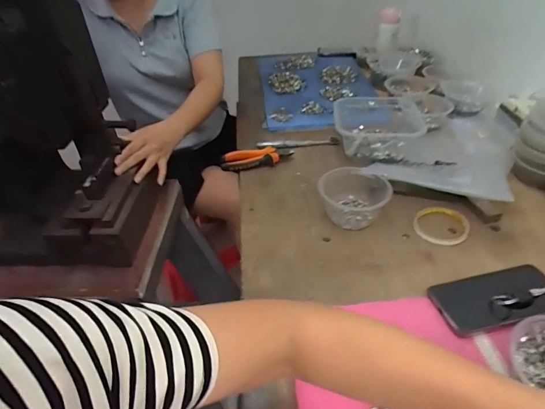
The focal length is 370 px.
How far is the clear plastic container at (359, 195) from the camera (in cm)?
63.0
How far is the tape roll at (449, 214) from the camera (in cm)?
61.0
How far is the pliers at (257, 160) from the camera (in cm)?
77.5
